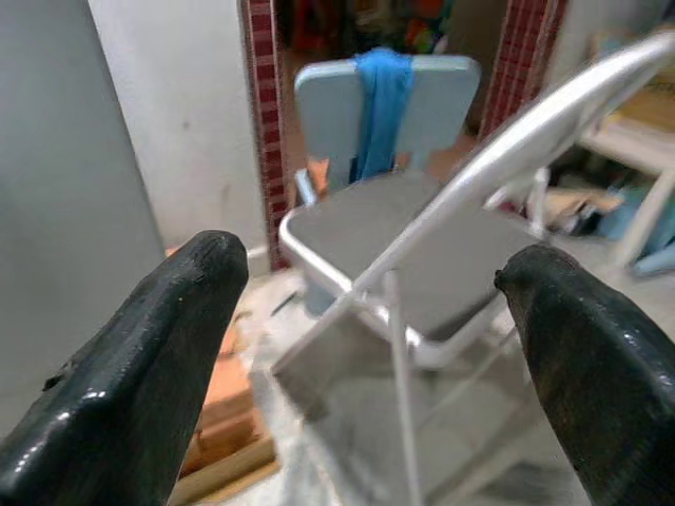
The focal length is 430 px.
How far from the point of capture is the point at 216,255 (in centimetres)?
8.8

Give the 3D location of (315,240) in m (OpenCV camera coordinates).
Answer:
(-0.036, -0.010, 0.738)

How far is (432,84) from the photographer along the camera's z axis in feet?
2.770

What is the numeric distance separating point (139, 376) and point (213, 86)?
0.988 meters

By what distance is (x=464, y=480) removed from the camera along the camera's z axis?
814 mm

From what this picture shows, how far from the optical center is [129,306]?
69 millimetres

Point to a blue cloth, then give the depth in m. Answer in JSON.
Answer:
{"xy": [382, 89], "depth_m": 0.801}

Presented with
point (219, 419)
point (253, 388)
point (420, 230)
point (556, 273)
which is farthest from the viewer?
point (253, 388)

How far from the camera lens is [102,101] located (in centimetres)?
49.9

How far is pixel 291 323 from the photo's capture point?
44.56 inches

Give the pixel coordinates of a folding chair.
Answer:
(421, 253)

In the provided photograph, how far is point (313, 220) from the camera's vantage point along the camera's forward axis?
2.586ft

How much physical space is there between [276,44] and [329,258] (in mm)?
541

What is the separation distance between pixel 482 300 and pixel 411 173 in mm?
381

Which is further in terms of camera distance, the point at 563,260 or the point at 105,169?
the point at 105,169

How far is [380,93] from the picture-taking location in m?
0.804

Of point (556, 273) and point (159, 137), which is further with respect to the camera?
point (159, 137)

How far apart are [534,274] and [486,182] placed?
34.8 centimetres

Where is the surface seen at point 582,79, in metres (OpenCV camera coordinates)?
(0.224, -0.152, 0.386)
